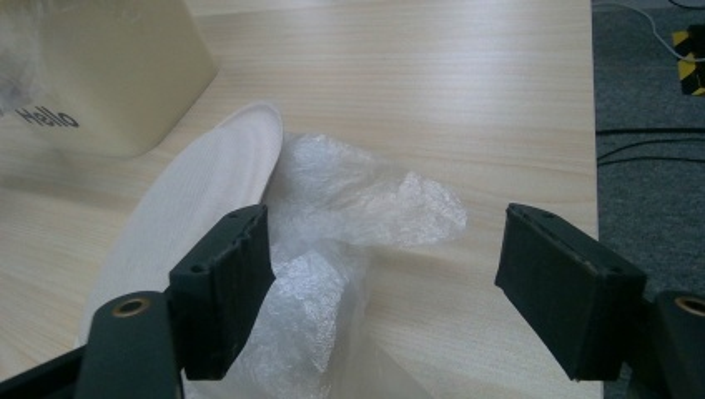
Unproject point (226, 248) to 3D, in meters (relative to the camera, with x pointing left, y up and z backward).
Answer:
(0.026, -0.010, -0.076)

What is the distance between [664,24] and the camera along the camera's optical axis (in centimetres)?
119.6

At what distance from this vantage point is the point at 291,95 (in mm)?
318

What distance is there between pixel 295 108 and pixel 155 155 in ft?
0.419

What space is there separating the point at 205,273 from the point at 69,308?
0.233 meters

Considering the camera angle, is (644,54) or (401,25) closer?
(401,25)

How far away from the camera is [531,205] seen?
7.88 inches

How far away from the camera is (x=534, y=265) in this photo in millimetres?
83

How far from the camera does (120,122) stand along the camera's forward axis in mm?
289

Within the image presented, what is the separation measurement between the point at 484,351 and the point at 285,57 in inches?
12.44

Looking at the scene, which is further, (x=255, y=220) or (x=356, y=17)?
(x=356, y=17)

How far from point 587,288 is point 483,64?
25.6 centimetres

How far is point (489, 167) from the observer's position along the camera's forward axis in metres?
0.222

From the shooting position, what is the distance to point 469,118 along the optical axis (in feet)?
0.823

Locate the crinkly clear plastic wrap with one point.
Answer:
(350,241)

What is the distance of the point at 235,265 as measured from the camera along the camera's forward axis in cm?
7.7

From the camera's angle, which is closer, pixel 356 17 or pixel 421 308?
pixel 421 308

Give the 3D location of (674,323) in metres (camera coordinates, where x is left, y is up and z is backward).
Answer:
(-0.052, -0.020, -0.058)
